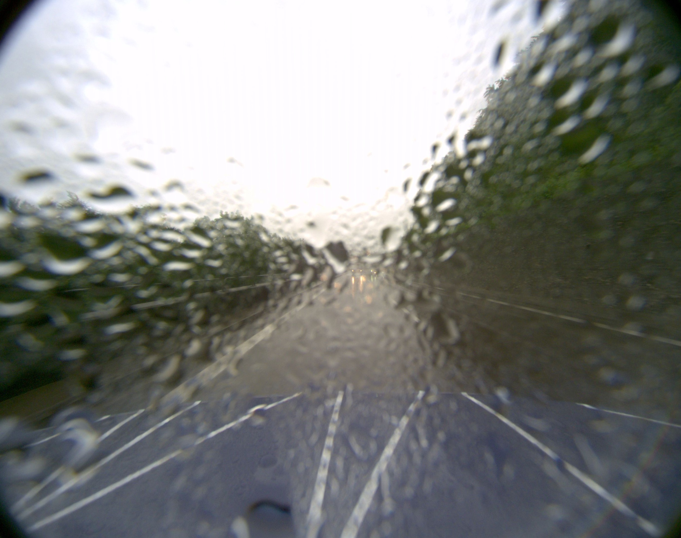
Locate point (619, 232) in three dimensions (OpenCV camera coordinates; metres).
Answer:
(8.30, -1.18, 7.15)

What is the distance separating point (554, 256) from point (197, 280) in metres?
30.7

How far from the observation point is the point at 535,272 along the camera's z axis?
32.3ft

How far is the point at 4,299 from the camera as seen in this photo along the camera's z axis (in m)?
15.2

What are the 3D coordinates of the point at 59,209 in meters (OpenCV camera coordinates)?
(-24.35, -5.35, 20.60)

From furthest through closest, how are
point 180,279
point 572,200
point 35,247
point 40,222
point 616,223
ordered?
point 180,279 > point 40,222 > point 35,247 > point 572,200 > point 616,223

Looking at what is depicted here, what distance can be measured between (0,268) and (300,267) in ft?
149

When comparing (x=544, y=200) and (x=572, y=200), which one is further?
(x=544, y=200)

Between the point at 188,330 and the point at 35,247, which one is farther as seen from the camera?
the point at 35,247

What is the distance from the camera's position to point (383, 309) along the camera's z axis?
9.29 metres

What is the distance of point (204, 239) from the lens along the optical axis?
27.9 metres

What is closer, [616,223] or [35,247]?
[616,223]

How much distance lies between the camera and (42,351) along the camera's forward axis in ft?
9.49

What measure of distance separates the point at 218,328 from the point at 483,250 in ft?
47.9

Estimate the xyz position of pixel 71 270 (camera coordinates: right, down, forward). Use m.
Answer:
(-15.99, -0.07, 14.14)

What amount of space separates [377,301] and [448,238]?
12687 millimetres

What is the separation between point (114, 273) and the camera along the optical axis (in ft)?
50.0

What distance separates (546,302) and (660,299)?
3.17 meters

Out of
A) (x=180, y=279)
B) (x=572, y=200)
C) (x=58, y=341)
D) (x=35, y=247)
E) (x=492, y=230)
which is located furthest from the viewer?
(x=180, y=279)

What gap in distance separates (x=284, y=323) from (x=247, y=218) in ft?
95.3

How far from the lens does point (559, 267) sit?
8821 mm

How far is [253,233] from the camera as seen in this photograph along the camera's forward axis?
34.4 m

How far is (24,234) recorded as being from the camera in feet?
55.2
